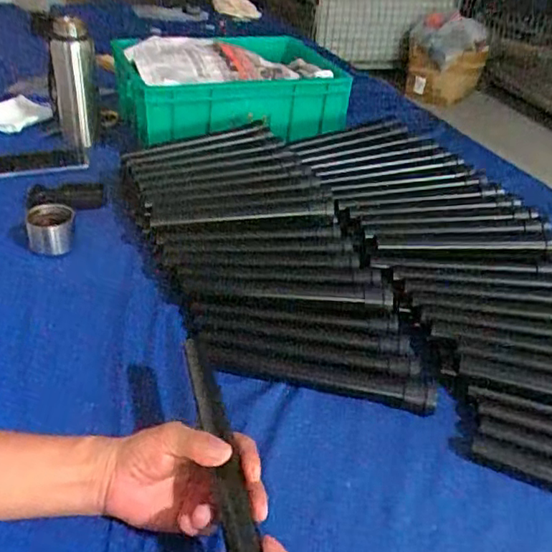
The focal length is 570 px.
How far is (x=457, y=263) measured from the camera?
2.425 feet

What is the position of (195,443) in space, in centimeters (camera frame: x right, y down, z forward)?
(-6.0, 12.4, 42.3)

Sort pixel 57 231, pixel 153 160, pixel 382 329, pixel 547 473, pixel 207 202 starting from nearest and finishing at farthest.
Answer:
pixel 547 473 → pixel 382 329 → pixel 57 231 → pixel 207 202 → pixel 153 160

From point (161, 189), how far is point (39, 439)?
0.450 m

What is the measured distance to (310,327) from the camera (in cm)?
65.8

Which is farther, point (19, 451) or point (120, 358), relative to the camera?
point (120, 358)

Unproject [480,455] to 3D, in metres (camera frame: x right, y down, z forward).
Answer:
(0.196, 0.172, 0.548)

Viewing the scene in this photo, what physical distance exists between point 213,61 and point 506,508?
0.797 metres

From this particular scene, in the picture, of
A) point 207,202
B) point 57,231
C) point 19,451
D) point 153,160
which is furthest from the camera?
point 153,160

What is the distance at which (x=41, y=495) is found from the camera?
44.4cm

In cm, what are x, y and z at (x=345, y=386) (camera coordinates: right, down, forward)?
(7.3, 11.6, 60.1)

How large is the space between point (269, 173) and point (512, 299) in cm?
37.9

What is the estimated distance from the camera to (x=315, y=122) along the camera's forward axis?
1078mm

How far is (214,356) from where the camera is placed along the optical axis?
24.33 inches

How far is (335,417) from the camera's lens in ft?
1.909

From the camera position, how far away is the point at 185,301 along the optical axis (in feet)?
2.224

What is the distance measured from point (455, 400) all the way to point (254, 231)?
12.89 inches

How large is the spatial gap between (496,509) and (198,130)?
0.701m

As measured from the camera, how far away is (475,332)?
640 millimetres

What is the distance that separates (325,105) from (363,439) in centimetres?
65.6

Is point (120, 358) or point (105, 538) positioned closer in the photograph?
point (105, 538)

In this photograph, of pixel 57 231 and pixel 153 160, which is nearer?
pixel 57 231

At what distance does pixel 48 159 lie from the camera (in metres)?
0.989
